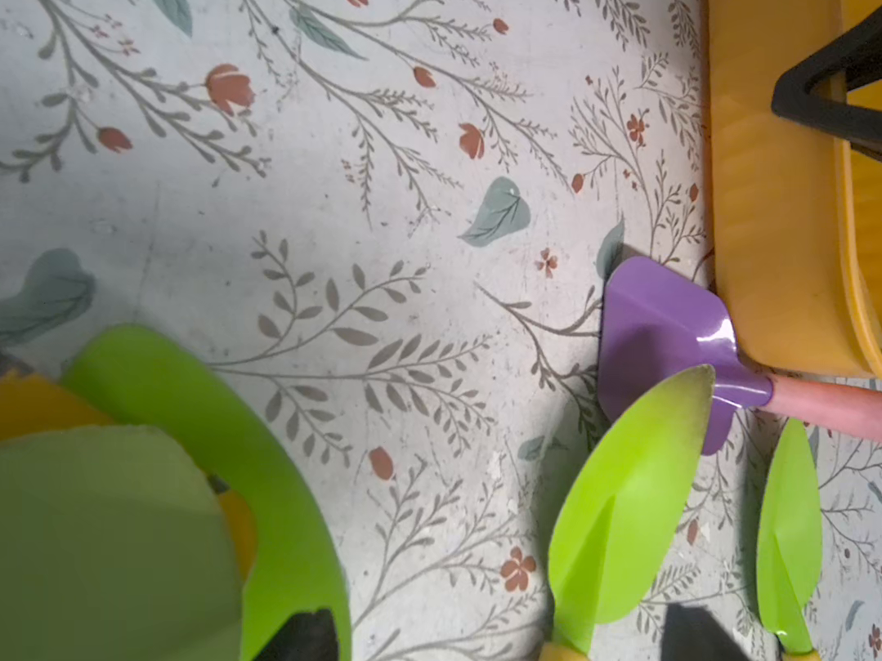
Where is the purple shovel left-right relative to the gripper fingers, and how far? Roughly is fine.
8 centimetres to the right
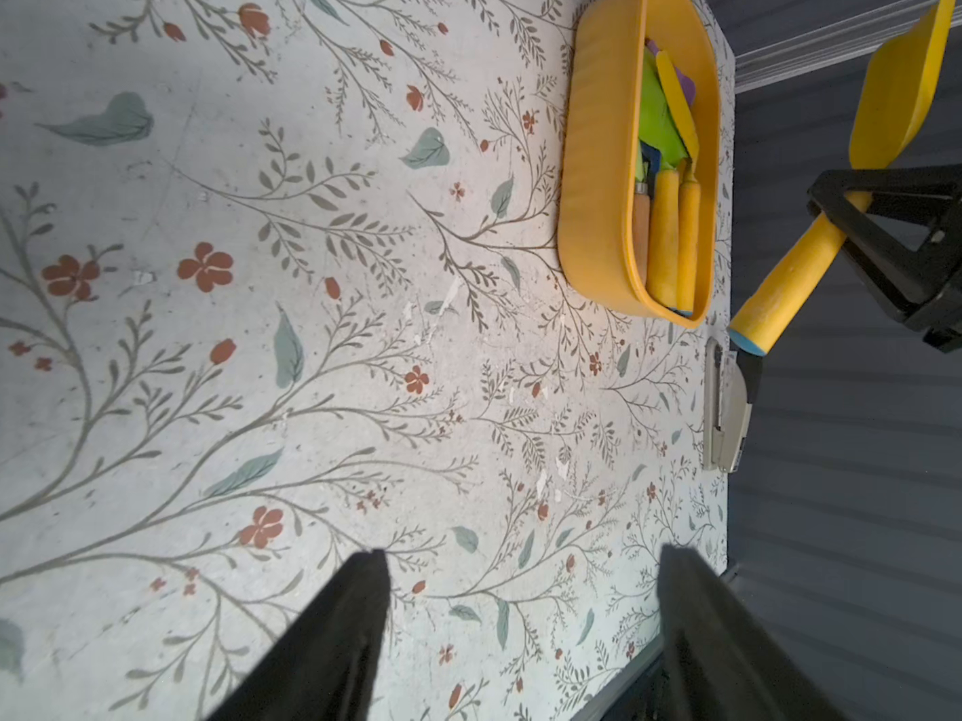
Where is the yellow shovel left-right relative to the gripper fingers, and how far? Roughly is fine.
21 centimetres to the right
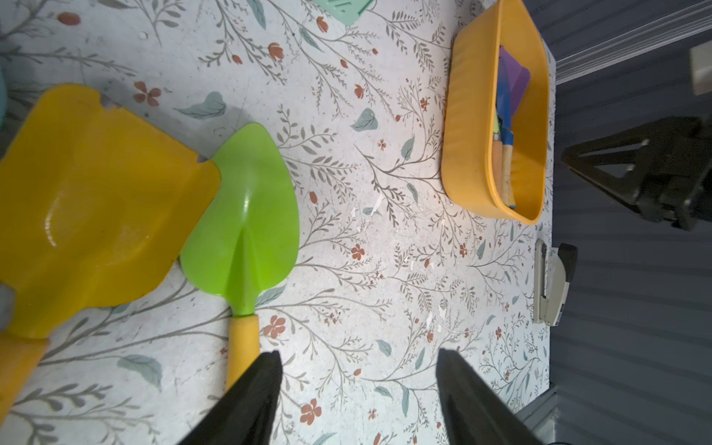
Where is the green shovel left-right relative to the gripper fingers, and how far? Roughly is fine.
7 centimetres to the left
